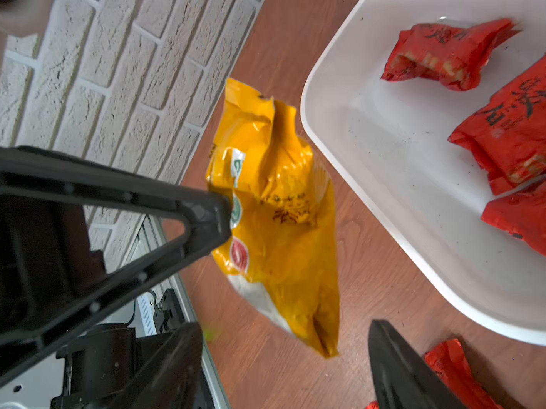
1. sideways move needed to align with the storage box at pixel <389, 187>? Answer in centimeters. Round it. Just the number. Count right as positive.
9
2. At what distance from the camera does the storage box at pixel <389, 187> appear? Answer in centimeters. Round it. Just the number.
24
